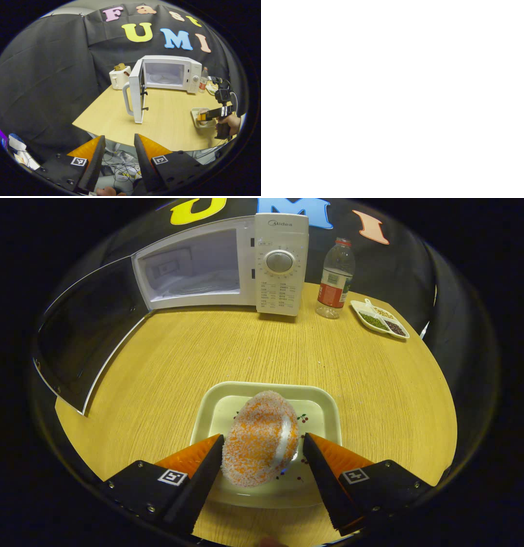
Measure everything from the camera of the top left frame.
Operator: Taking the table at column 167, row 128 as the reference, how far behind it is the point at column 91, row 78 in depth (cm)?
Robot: 62.8
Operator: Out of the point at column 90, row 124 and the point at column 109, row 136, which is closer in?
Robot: point at column 109, row 136
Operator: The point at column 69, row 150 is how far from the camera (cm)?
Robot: 64.6
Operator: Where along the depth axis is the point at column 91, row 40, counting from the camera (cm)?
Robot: 82.0
